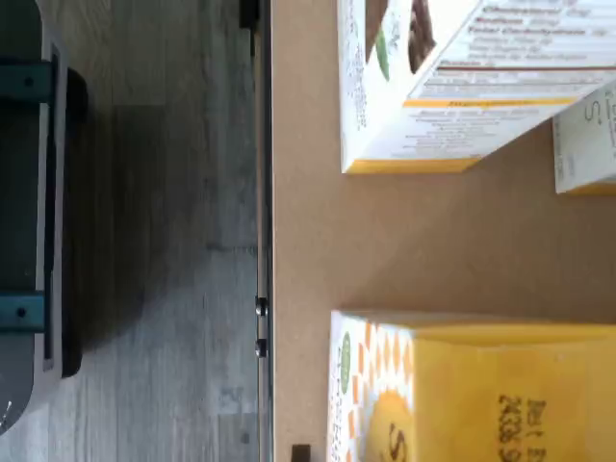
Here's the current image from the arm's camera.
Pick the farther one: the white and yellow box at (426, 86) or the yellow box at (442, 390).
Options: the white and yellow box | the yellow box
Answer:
the white and yellow box
